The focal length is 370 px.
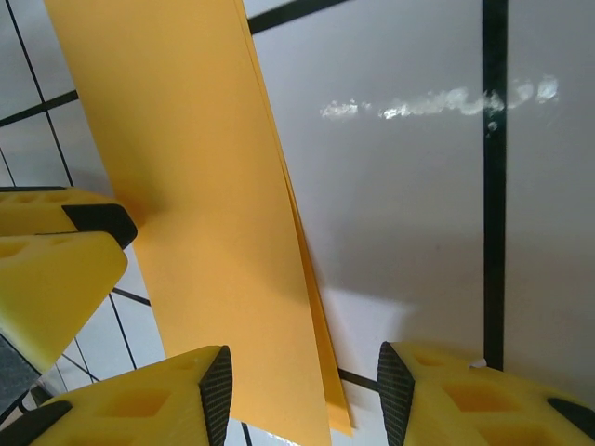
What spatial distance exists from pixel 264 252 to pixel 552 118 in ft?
0.27

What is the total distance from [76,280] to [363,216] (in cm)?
8.8

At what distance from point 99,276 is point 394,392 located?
0.09m

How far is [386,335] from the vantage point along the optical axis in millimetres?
97

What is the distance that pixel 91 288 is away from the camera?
0.11 m

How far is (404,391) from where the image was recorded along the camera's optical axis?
0.08 meters

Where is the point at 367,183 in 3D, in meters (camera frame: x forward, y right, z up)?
(0.086, 0.016, 0.010)

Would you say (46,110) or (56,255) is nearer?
(56,255)

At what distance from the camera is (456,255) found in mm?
78

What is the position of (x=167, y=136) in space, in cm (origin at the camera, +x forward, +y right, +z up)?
(12.6, -4.5, 3.1)

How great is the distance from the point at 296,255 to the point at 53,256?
0.07 metres

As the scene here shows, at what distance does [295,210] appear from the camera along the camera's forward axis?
10.2 centimetres

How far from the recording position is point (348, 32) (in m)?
0.08

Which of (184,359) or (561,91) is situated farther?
(184,359)

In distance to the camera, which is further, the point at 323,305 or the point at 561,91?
the point at 323,305

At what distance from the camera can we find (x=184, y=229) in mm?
139

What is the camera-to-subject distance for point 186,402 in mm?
66

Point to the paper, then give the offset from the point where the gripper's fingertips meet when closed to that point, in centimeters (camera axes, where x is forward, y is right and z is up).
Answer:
(195, 186), offset (3.3, -3.7, 4.8)
